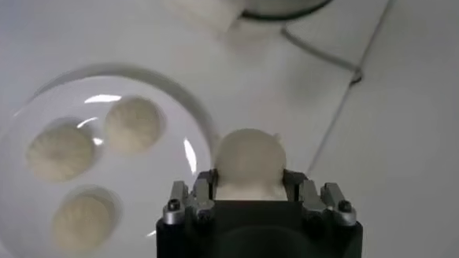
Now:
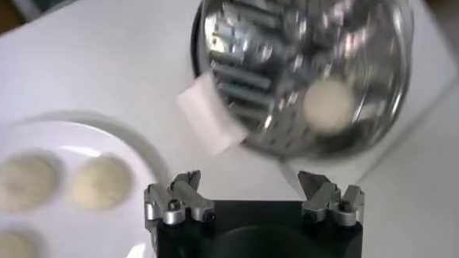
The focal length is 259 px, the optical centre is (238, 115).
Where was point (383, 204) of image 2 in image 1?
[374, 113]
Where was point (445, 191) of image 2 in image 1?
[432, 90]
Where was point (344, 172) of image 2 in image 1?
[333, 90]
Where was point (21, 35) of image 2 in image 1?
out of view
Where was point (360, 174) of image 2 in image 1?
[348, 88]
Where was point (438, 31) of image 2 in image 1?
out of view
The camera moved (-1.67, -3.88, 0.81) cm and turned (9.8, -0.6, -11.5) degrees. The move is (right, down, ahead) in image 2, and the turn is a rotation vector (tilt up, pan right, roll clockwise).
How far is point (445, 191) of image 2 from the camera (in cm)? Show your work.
Match in image 1: (432, 90)
Lens distortion: small
Corrected for the turn = (432, 90) rotated by (-9.8, 0.6, 11.5) degrees = (435, 174)
Shift in y = 174 − 191 = -17 px
Pixels from centre = 174 − 115 = 59 px
Depth = (focal length × move down − pixels from centre × move ahead) ÷ shift = (259 × (-3.88) − 59 × 0.81) ÷ (-17) = (-1004.92 − 47.79) ÷ (-17) = -1052.71 ÷ (-17) = 61.9 cm
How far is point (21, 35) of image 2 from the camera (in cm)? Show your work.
Match in image 1: out of view, so can't triangulate
Depth ≈ 40.5 cm
